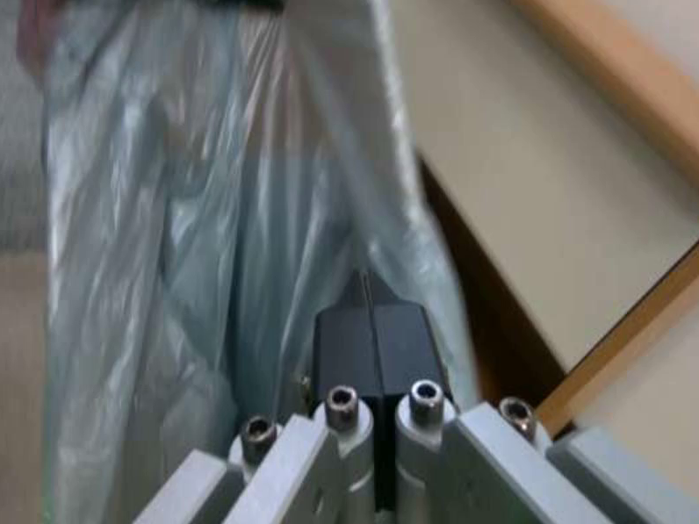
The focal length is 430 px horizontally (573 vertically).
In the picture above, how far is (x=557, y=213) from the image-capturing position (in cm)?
40.2

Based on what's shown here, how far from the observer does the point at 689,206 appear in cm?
32.1

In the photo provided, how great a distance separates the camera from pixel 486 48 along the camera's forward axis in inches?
17.11

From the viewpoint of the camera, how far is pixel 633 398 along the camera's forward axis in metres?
0.690

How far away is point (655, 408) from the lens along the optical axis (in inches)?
26.26

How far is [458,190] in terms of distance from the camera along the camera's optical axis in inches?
19.00

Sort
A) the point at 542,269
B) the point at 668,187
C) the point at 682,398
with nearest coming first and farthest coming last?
the point at 668,187 → the point at 542,269 → the point at 682,398

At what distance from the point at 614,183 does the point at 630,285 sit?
6.5 centimetres

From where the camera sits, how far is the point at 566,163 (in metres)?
0.389

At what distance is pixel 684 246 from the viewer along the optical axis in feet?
1.070

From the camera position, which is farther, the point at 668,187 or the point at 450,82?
the point at 450,82

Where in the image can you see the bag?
(174,197)

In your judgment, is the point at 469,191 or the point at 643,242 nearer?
the point at 643,242

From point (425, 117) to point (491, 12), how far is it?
4.40 inches

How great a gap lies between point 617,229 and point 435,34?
0.244 meters

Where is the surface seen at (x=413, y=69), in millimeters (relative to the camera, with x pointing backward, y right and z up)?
(-511, 75, 173)

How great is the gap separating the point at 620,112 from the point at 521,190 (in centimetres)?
9.9

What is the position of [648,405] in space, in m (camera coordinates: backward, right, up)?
(-0.674, 0.461, -0.166)
